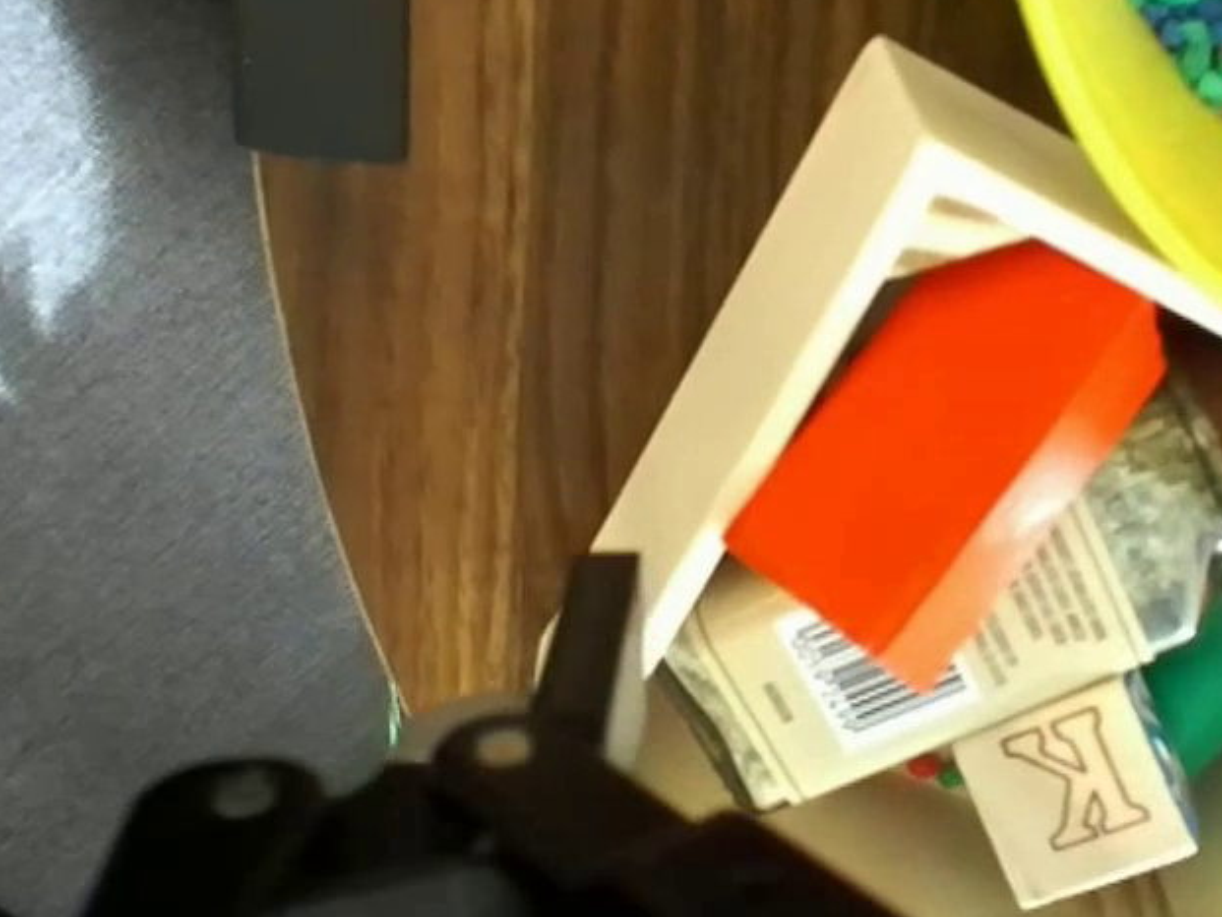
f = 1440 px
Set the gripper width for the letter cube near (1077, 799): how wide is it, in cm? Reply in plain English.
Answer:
The width across the letter cube near (1077, 799) works out to 3.3cm.
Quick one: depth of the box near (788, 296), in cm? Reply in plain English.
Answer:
The estimated depth of the box near (788, 296) from the camera is 21.3cm.
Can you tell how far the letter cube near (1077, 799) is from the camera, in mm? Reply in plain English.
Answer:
The letter cube near (1077, 799) sits 230mm from the camera.
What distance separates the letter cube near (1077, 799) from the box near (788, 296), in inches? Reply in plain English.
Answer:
The estimated distance from the box near (788, 296) to the letter cube near (1077, 799) is 3.7in.
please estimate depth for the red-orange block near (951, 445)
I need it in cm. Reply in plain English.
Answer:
The camera is separated from the red-orange block near (951, 445) by 19.1cm.
